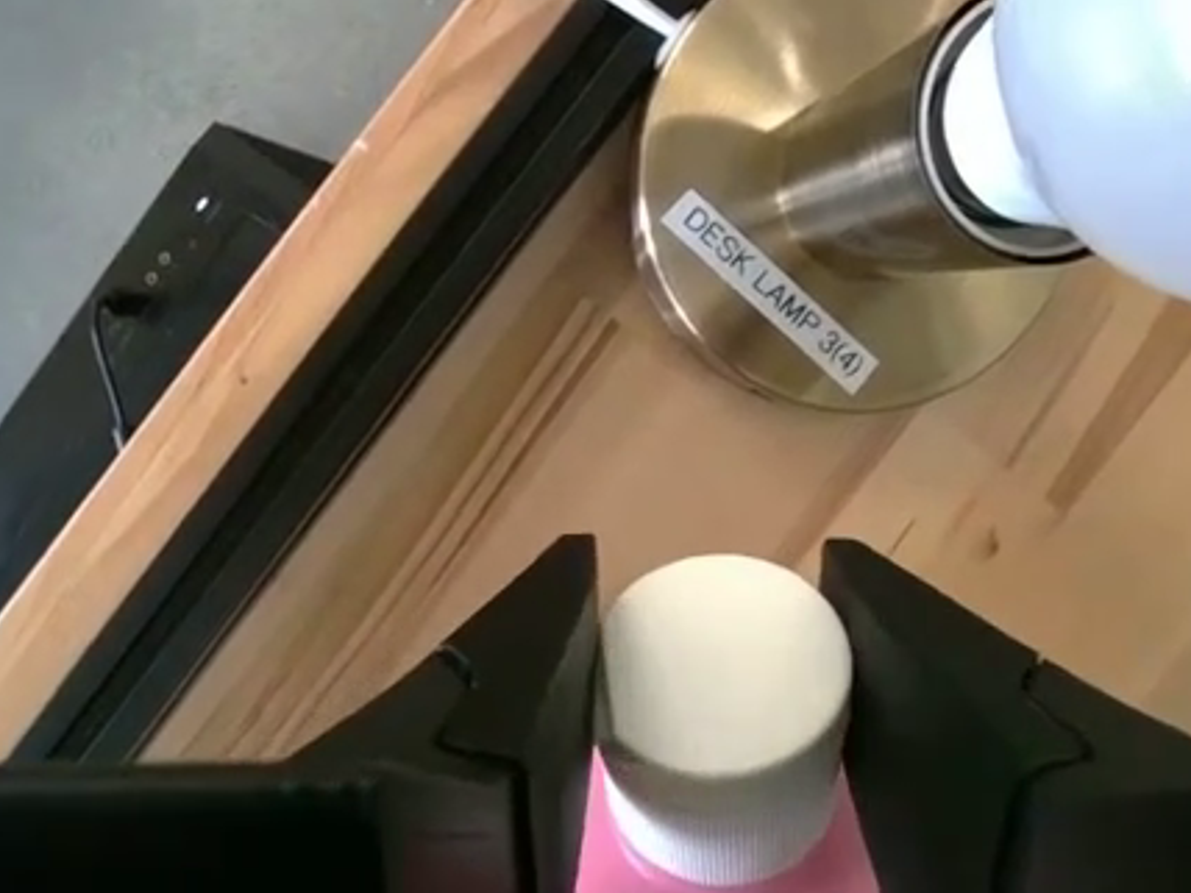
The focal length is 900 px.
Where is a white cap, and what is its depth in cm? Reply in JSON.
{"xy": [722, 630], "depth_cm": 9.2}
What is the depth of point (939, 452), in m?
0.21
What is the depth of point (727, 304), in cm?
18.2
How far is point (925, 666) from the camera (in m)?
0.07
